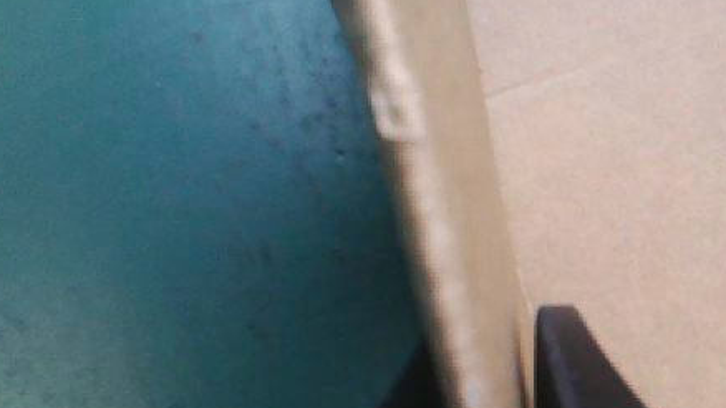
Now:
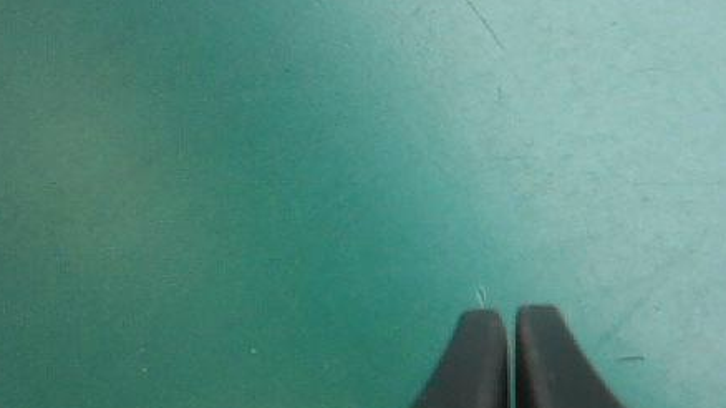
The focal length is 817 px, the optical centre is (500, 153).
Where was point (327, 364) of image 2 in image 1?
out of view
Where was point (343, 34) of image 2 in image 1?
out of view
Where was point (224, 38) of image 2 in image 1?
out of view
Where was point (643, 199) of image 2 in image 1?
out of view
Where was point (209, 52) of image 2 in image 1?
out of view
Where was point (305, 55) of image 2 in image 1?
out of view
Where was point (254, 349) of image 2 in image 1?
out of view
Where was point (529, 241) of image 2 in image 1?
out of view
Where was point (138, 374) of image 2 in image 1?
out of view
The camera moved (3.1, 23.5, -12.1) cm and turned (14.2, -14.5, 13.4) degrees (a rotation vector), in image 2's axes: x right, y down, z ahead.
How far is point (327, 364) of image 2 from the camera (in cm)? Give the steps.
Same point in image 1: out of view, so can't triangulate
Depth ~ 27.1 cm
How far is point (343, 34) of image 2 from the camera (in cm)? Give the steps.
Same point in image 1: out of view, so can't triangulate
Depth ~ 30.5 cm
